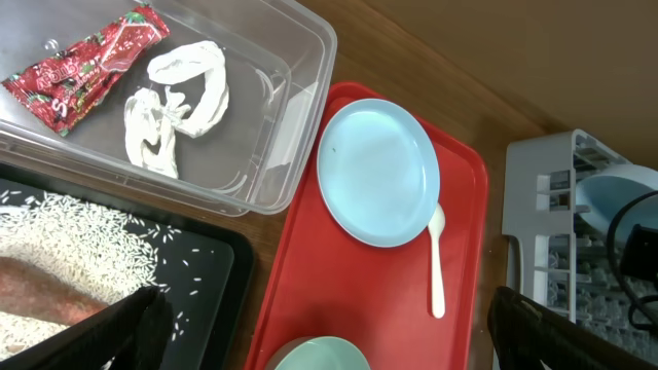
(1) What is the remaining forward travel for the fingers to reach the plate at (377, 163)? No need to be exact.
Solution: 13 inches.
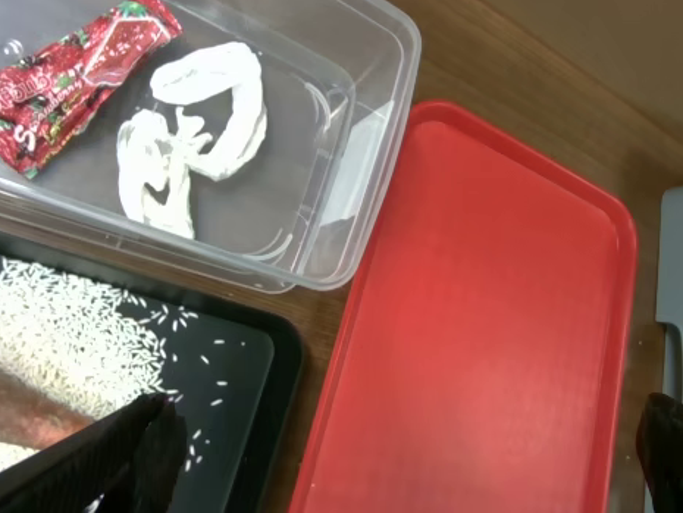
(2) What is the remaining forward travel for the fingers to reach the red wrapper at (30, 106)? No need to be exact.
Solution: 8 inches.
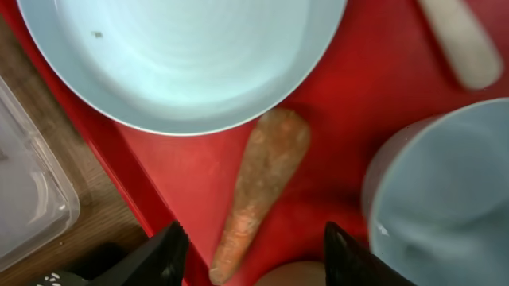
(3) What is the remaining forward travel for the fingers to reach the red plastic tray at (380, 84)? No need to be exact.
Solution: 4 inches.
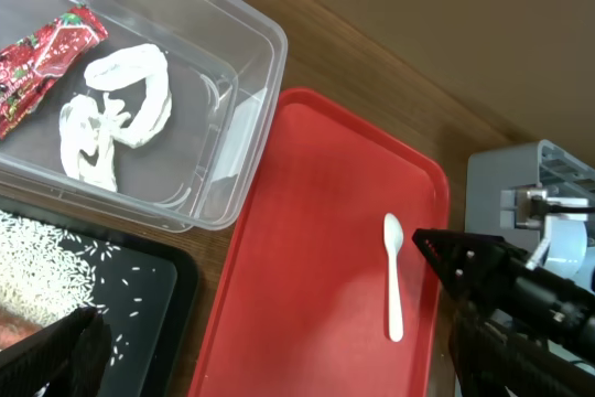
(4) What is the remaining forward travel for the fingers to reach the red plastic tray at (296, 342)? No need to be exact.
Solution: 8 inches.
